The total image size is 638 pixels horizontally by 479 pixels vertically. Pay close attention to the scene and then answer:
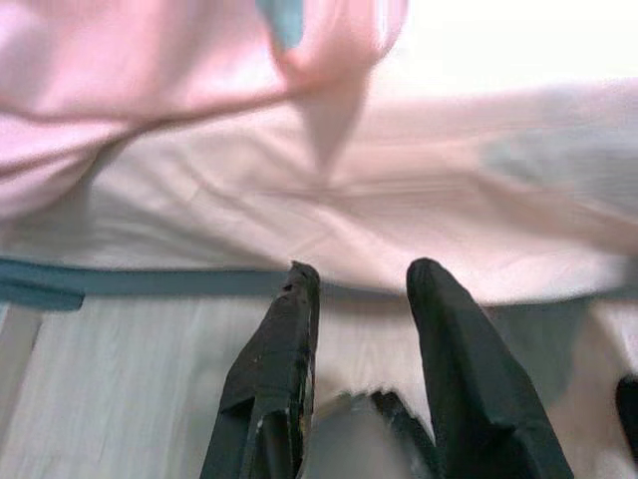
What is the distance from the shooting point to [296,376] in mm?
68

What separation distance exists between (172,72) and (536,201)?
0.199 m

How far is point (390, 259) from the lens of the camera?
27.0 cm

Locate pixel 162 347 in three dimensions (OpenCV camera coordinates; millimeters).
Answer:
(-253, 164, 638)

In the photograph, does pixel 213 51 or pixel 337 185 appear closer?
pixel 213 51

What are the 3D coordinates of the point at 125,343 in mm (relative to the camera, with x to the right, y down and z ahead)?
(-320, 161, 653)

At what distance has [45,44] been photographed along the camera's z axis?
0.582ft

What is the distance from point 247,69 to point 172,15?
0.120 feet

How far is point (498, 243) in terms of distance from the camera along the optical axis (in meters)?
0.259

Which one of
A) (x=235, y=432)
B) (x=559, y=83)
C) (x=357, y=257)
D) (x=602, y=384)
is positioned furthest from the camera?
(x=602, y=384)

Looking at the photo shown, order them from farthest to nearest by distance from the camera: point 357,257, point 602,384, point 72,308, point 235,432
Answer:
point 72,308 → point 602,384 → point 357,257 → point 235,432

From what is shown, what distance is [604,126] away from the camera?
0.186 m

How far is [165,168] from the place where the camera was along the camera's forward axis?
0.749 ft

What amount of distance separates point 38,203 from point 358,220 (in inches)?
7.36

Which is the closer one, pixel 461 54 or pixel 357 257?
pixel 461 54

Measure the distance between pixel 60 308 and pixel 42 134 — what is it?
57.4cm

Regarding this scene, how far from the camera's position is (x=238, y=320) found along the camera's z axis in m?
0.628

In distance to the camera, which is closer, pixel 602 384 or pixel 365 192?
pixel 365 192

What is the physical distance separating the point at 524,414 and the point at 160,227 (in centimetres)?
25.6

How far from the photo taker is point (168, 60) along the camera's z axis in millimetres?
182

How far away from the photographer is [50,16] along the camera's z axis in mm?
170

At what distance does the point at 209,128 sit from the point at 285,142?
0.130 ft

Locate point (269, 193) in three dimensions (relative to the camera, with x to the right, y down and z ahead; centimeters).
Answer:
(-3.2, -2.9, 23.5)
